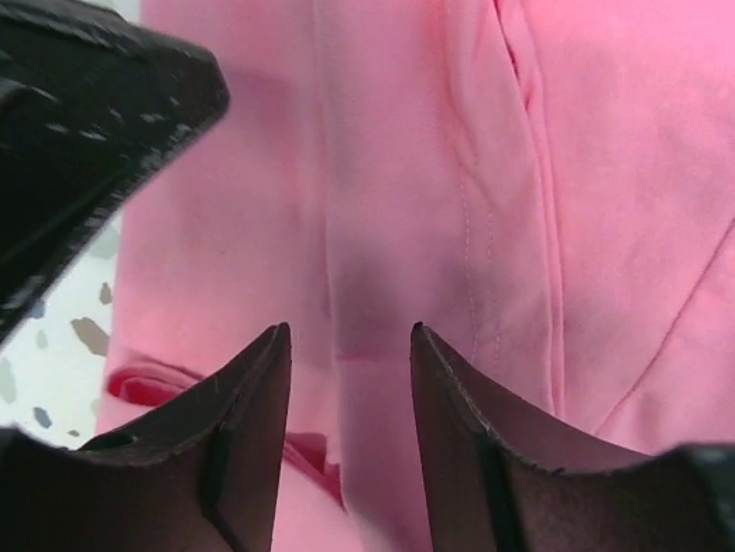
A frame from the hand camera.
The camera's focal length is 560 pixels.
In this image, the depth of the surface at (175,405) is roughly 0.091 m.
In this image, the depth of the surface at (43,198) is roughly 0.081 m.
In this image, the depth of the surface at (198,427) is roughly 0.080 m.
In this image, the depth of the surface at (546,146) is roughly 0.135 m.
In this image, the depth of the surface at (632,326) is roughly 0.143 m.
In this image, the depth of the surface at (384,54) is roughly 0.139 m.
